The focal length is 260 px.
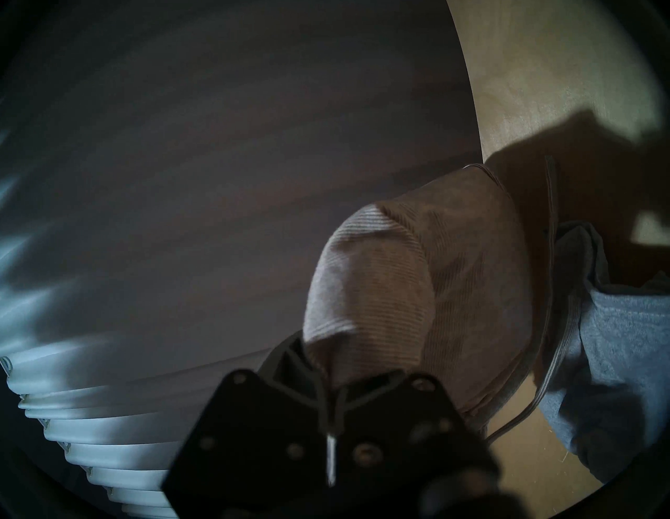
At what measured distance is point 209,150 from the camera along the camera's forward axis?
653 millimetres

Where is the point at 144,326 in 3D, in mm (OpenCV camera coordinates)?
(-632, 229, 786)

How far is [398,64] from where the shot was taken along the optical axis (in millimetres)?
655

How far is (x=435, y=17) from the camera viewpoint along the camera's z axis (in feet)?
2.02

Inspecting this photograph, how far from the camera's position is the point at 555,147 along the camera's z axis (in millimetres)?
161

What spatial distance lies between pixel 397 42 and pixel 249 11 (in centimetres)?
41.4

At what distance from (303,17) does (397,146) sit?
0.44m

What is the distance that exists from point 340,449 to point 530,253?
25.2cm

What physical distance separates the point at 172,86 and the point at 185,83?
0.04 meters

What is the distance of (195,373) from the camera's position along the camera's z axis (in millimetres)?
867

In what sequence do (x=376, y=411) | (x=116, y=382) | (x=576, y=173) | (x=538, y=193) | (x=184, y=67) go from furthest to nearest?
(x=116, y=382) > (x=184, y=67) > (x=538, y=193) > (x=576, y=173) > (x=376, y=411)

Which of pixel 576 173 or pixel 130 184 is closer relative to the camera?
pixel 576 173

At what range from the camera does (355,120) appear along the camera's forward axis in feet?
2.26

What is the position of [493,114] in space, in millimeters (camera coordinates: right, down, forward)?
(149, -132, 210)

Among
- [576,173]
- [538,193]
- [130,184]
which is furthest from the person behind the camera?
[130,184]

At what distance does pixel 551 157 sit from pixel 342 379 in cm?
21.6

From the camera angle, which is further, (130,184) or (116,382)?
(116,382)

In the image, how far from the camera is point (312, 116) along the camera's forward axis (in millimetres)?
668

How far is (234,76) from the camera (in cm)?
60.1

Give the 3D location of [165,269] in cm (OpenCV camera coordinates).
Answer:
(-51.0, 3.5, 74.0)

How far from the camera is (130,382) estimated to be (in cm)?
84.8

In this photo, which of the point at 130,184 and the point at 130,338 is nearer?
the point at 130,184

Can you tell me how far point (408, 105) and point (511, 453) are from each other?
2.736 feet
